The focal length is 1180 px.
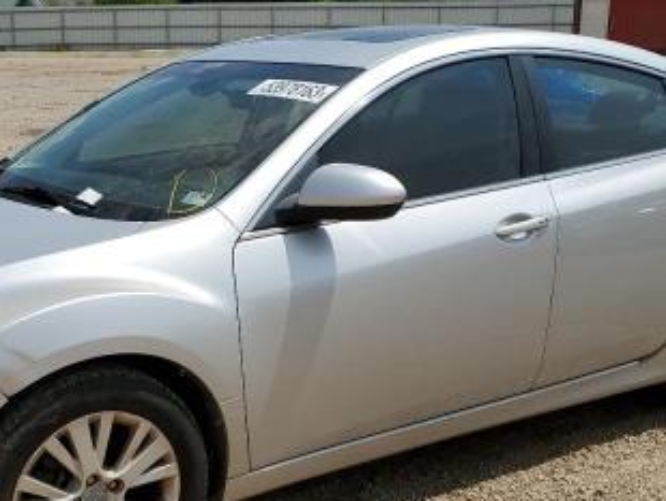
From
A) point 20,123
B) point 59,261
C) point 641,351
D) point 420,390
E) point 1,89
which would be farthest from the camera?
point 1,89

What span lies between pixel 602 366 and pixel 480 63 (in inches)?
48.3

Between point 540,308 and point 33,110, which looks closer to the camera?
point 540,308

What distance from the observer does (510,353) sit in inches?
163

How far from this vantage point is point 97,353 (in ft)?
10.3

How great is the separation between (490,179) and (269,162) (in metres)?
0.88

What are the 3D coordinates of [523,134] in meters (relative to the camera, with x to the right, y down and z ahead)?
(0.67, -0.41, 4.31)

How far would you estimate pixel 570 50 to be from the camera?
464 cm

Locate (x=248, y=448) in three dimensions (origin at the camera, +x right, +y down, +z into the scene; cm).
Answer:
(-25, 60, 352)

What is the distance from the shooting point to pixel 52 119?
56.2 feet

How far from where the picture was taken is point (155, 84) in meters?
4.60

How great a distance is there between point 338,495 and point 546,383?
0.86 metres

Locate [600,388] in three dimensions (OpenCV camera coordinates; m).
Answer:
(1.01, 0.53, 4.58)

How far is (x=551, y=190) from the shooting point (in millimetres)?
4266

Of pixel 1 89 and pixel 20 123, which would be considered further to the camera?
pixel 1 89

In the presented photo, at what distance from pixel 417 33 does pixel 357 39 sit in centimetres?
23

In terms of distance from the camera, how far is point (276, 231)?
141 inches

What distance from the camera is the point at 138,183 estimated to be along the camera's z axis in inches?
150

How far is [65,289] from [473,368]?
1533mm

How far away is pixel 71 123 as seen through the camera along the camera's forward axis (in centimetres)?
460

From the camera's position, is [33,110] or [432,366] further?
[33,110]

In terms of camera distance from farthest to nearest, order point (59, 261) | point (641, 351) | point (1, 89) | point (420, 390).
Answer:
point (1, 89) → point (641, 351) → point (420, 390) → point (59, 261)

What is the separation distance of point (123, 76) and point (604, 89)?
24.1 m
